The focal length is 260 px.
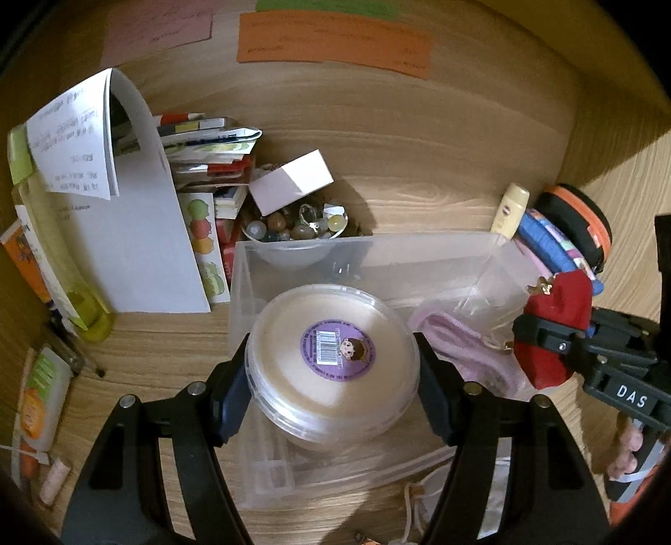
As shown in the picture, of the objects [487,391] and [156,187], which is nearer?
[487,391]

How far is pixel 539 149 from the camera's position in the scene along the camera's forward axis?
28.6 centimetres

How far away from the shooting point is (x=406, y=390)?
8.5 cm

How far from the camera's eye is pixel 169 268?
0.604 feet

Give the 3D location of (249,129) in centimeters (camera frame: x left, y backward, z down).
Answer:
(7.0, -17.9, -11.5)

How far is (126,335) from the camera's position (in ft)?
0.602

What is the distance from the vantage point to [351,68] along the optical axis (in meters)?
0.209

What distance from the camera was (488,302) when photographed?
0.255 m

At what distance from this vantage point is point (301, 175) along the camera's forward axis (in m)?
0.213

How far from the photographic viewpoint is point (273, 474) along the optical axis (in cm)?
12.1

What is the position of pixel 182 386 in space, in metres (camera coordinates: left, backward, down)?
(0.120, -0.162, 0.091)

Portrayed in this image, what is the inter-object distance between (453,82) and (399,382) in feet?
1.059

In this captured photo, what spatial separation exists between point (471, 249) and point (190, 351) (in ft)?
0.911

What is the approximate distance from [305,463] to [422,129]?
34.6 cm

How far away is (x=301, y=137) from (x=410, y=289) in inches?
7.86

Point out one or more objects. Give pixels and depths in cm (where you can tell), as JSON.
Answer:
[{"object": "small white box", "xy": [293, 182], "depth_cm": 21.5}, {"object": "wooden worktop", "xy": [419, 167], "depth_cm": 29.9}, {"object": "clear rectangular plastic bin", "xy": [365, 251]}, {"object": "purple barcode sticker", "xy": [333, 356], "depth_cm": 9.1}]

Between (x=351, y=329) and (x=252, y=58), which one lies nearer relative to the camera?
(x=351, y=329)

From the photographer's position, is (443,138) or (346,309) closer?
(346,309)
